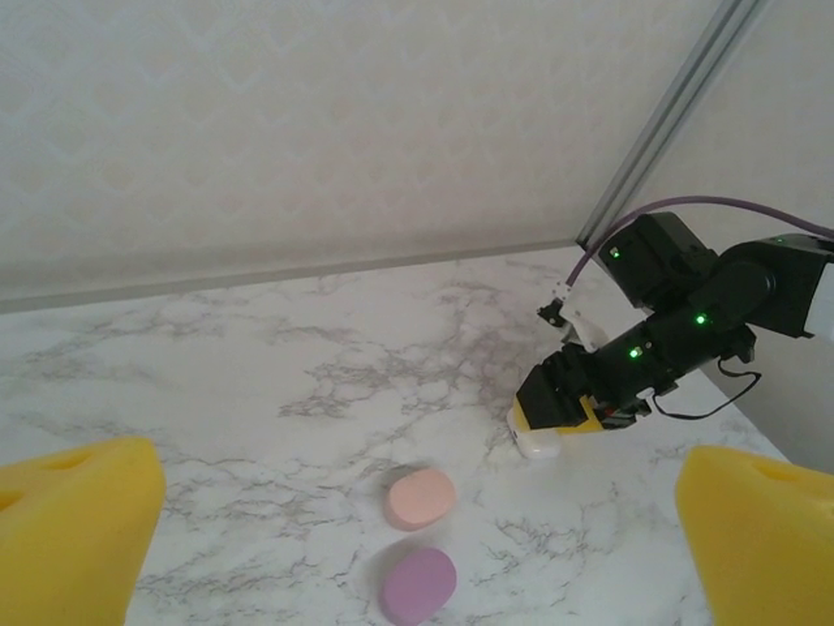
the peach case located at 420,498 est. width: 4 centimeters
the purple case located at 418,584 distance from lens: 36 centimeters
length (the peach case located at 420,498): 6 centimeters
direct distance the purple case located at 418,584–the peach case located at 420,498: 7 centimeters
